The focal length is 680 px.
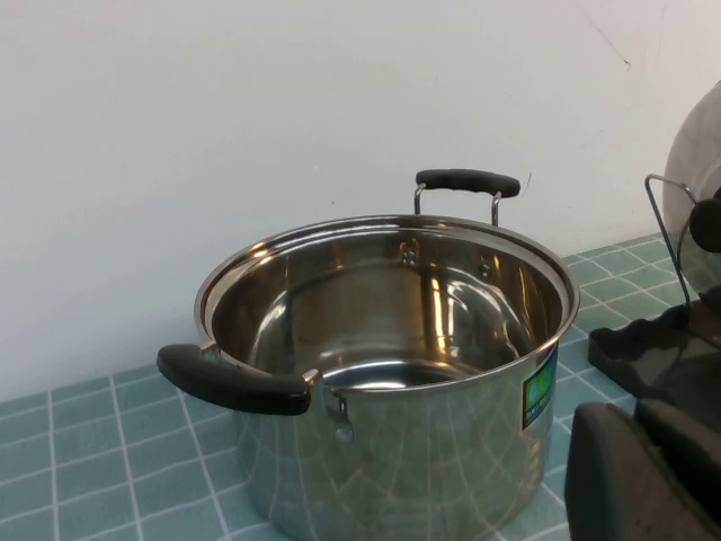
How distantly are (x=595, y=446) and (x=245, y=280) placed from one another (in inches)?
16.22

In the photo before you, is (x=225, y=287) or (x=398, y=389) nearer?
(x=398, y=389)

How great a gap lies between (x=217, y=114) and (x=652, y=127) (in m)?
0.479

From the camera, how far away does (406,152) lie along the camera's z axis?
656 millimetres

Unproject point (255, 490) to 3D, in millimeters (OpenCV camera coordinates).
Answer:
(-66, 137, 441)

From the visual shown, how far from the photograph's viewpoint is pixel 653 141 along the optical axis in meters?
0.765

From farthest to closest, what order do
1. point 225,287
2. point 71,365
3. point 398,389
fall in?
point 71,365 > point 225,287 > point 398,389

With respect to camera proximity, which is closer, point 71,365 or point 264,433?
point 264,433

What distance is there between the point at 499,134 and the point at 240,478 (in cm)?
41.8

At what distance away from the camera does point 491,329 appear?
0.527 metres

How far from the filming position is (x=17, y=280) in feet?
1.883

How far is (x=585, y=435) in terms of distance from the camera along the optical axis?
0.342 feet

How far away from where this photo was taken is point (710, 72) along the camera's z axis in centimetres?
75.0

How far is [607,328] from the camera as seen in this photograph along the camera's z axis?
61.8cm

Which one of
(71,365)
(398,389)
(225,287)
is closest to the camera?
(398,389)

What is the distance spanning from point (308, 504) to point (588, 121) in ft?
1.693

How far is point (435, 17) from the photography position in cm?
61.2

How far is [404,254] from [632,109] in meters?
0.349

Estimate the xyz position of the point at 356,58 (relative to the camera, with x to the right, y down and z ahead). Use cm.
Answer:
(0.0, -19.5, 60.1)

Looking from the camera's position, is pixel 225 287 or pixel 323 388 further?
pixel 225 287

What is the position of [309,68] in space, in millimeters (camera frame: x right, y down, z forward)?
(-41, -183, 590)

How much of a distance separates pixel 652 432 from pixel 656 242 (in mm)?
760

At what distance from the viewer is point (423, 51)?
0.621m
